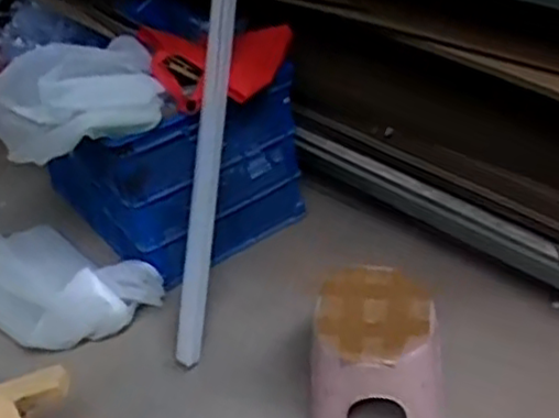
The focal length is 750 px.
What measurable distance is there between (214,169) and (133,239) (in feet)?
0.963

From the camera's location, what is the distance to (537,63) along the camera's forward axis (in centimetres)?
154.8

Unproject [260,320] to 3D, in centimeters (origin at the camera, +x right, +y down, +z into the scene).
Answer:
(-4.9, 28.3, 189.9)

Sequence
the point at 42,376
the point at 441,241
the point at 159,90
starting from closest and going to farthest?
the point at 42,376 → the point at 159,90 → the point at 441,241

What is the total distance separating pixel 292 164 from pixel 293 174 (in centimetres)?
2.9

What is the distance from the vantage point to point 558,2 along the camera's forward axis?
1.354 meters

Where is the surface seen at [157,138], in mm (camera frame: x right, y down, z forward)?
(-287, -167, 1797)

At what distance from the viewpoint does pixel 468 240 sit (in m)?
1.969

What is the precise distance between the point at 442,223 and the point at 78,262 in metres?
1.001

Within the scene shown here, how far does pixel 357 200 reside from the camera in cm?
219.6

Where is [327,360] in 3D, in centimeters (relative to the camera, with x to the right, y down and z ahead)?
(9.8, 31.0, 152.9)

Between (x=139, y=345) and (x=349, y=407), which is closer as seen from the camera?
(x=349, y=407)

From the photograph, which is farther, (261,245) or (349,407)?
(261,245)

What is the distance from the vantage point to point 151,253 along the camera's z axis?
1955 millimetres

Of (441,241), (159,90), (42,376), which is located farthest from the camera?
(441,241)

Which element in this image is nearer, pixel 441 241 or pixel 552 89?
pixel 552 89

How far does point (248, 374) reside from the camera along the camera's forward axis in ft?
5.855

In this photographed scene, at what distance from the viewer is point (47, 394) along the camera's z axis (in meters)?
1.437

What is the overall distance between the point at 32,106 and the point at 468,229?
1101 mm

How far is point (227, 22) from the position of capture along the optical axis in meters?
1.805

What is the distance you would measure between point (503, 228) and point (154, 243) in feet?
2.933

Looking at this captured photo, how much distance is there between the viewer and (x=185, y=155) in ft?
6.121

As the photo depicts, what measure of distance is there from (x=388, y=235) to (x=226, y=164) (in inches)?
20.64
